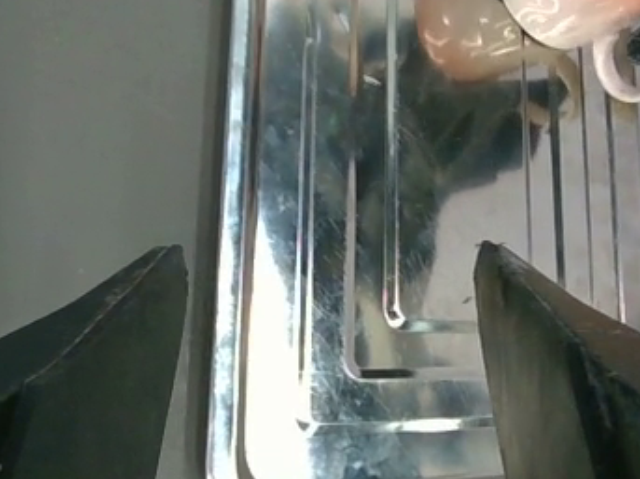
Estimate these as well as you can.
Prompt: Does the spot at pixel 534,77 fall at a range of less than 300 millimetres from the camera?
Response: No

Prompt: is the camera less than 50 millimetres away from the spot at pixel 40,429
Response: No

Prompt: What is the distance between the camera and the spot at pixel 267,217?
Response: Approx. 308 millimetres

